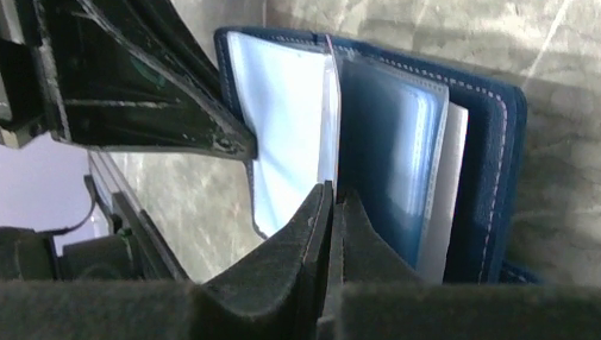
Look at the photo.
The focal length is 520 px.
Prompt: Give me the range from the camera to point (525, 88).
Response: around 4.6 in

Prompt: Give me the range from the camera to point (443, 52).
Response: around 5.4 in

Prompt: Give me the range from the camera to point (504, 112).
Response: around 4.1 in

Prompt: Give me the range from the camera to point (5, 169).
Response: around 28.2 in

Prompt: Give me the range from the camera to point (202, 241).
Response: around 14.2 in

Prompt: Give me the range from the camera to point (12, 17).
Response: around 7.8 in

